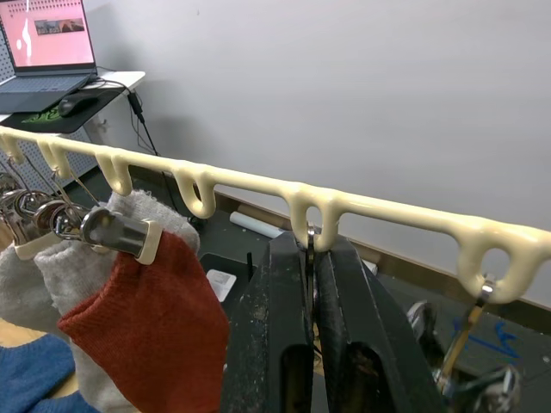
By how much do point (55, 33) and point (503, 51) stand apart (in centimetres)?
118.9

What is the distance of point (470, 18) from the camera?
0.61 m

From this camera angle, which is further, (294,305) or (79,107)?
(79,107)

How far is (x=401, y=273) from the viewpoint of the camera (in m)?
1.06

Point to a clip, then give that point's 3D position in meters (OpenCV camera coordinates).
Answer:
(310, 239), at (0.008, 0.009, 0.085)

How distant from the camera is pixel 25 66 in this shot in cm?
105.8

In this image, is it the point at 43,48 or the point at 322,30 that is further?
the point at 43,48

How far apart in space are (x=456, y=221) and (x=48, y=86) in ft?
3.98

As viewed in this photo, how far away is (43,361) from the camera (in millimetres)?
316

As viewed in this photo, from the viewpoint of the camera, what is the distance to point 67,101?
33.86 inches

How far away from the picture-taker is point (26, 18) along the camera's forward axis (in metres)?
1.01

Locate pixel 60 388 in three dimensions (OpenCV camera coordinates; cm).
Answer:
(-19.9, 17.0, 30.5)

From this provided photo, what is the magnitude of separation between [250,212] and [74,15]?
82.5 centimetres

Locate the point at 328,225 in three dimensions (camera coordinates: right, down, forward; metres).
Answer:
(0.013, 0.005, 0.082)

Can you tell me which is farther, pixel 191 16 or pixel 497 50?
pixel 191 16

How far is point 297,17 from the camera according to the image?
769 millimetres

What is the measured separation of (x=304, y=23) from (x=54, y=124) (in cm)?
66.0

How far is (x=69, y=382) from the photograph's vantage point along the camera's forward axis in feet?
1.01
